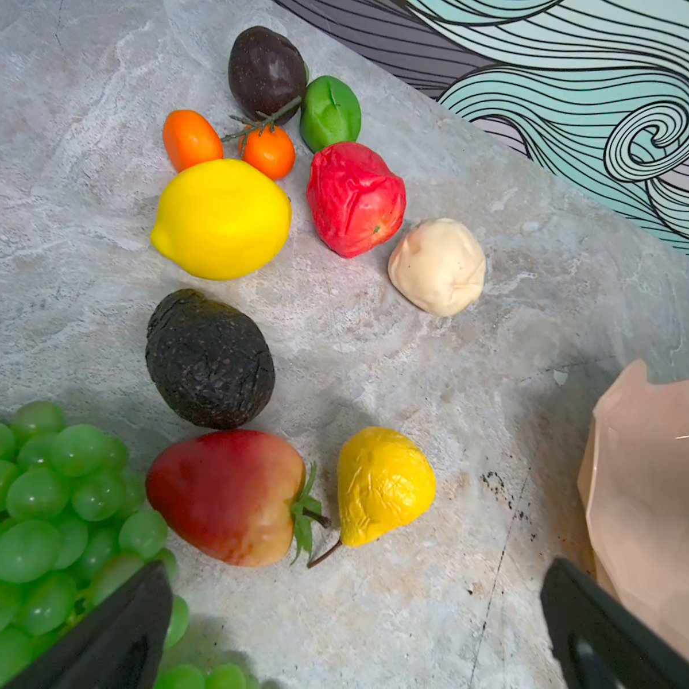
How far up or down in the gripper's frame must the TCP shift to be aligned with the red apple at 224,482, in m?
down: 0.036 m

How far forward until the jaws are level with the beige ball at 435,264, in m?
0.209 m

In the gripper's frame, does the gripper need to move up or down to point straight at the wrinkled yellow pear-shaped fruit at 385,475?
down

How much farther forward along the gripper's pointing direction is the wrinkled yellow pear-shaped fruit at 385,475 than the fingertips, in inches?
3.5 in

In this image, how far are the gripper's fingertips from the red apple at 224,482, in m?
0.096 m

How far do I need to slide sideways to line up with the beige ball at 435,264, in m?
right: 0.059 m

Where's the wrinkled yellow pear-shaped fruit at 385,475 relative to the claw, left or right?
right

